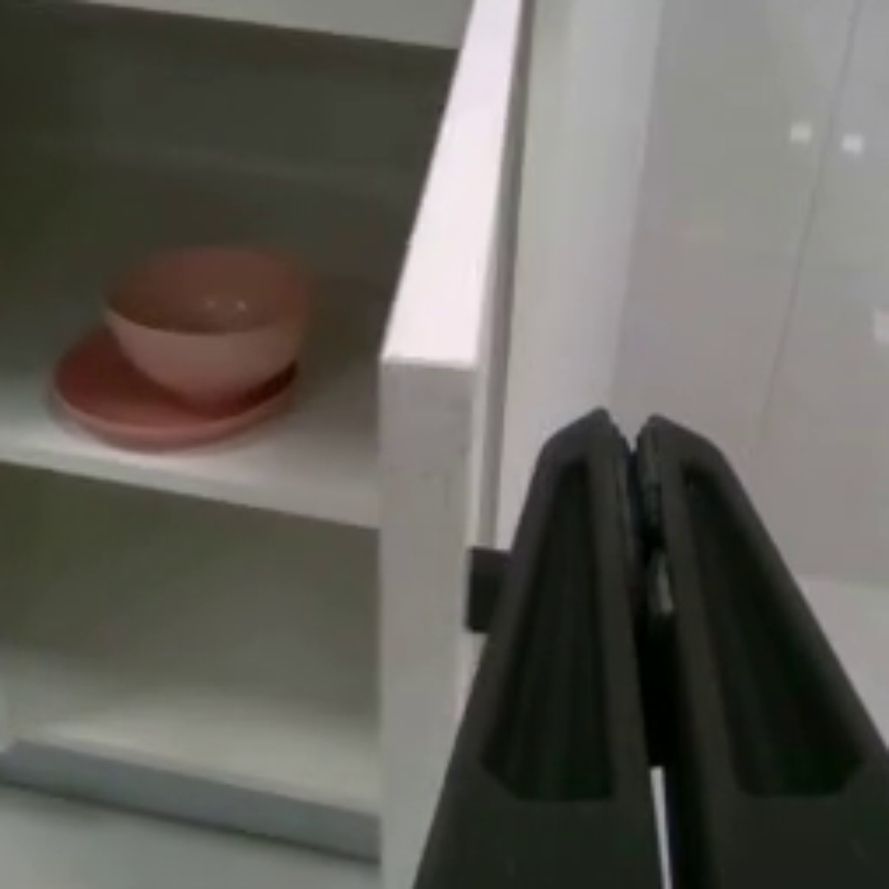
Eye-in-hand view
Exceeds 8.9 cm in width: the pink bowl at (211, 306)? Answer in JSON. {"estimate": true}
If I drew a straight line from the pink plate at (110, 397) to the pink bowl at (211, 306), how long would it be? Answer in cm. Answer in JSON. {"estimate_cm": 10.9}
